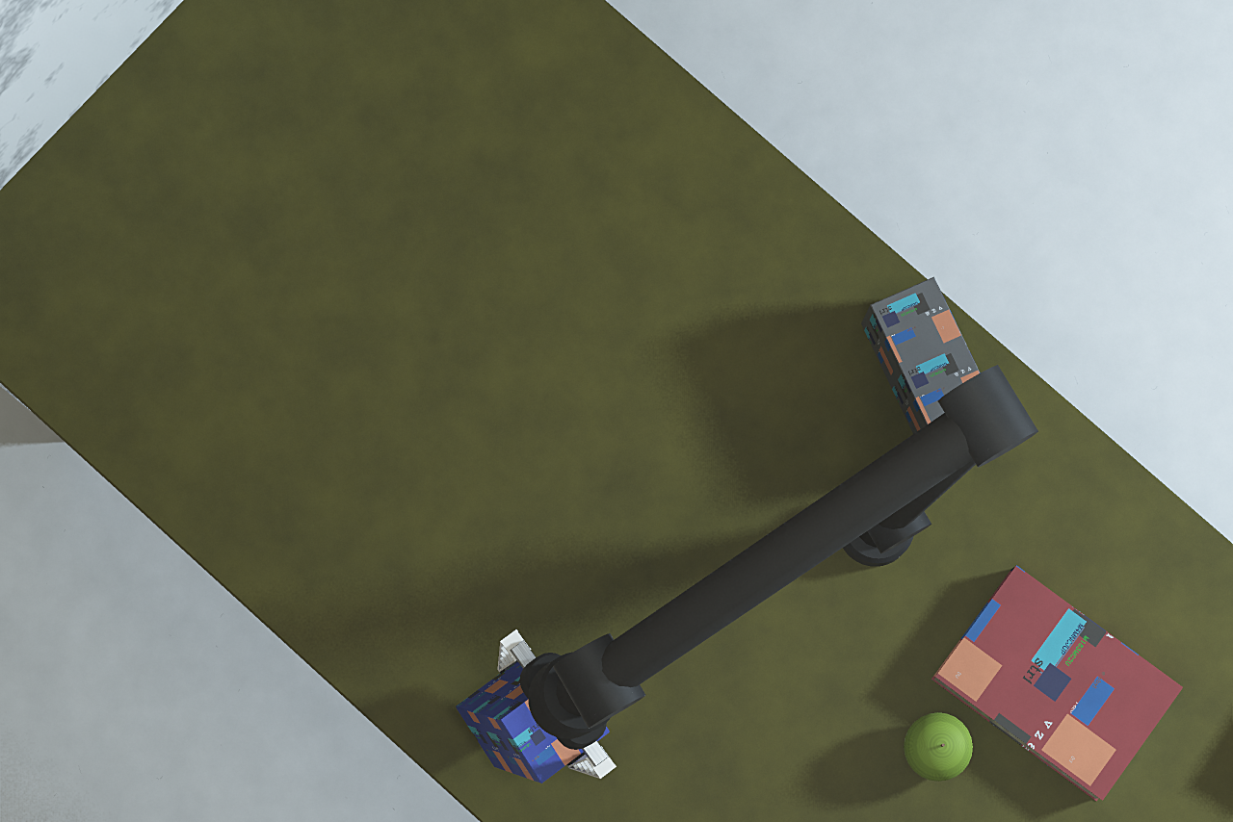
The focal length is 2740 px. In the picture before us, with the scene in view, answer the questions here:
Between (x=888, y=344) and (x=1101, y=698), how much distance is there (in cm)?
37.7

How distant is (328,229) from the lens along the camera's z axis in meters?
2.60

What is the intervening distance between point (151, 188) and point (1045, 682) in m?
0.96

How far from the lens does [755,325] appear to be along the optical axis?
8.472 ft

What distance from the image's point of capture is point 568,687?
2.16 metres

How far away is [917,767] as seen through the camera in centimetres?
247.4

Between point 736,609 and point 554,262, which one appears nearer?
point 736,609

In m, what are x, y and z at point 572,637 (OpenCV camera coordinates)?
(-0.041, 0.210, 2.532)

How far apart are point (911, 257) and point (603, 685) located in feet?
4.76

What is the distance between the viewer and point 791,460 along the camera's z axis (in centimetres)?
256.1

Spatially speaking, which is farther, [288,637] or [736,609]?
[288,637]

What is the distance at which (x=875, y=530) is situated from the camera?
239.8 cm

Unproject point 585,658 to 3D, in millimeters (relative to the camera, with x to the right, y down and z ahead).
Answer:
(-25, 195, 2147)

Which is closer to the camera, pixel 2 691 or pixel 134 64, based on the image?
pixel 134 64

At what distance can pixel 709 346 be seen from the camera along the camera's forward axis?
2579 millimetres

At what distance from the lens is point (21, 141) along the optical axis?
255.4 centimetres

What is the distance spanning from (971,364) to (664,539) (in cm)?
32.8
